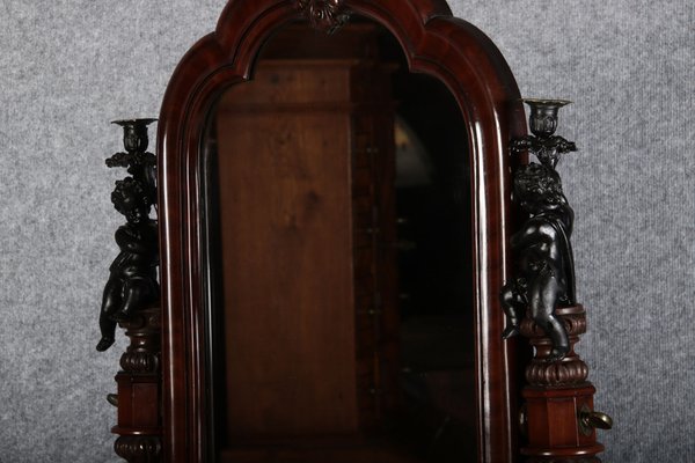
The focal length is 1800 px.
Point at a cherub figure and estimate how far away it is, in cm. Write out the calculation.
Position in the image: (541, 258)
Endpoints: (541, 166), (548, 360)
Size in the image = √((548 − 541)² + (360 − 166)²) = 194 px
Physical size ≈ 22.5 cm
Depth = focal length × physical size / size in the image = 1800 × 22.5 / 194 = 208.8 cm
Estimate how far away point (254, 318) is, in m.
2.304
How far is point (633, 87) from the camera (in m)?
2.752
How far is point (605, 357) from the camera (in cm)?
278.0
